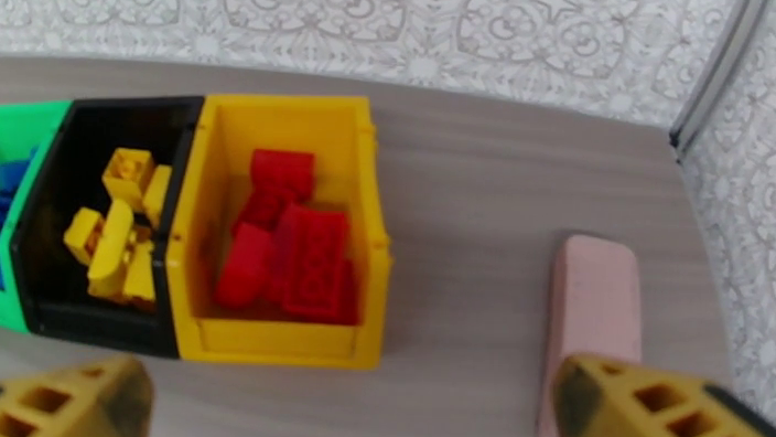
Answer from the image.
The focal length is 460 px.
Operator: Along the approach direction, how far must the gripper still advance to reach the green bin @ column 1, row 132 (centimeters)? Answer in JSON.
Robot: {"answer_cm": 23.8}
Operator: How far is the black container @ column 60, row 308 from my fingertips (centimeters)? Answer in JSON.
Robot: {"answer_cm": 24.6}
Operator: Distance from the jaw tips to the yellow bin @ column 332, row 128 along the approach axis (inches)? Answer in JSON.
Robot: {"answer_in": 10.1}
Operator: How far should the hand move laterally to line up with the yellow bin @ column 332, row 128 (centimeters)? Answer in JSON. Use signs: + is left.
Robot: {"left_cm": 2.1}
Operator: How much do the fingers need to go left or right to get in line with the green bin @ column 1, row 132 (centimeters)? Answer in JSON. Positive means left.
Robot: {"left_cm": 32.6}
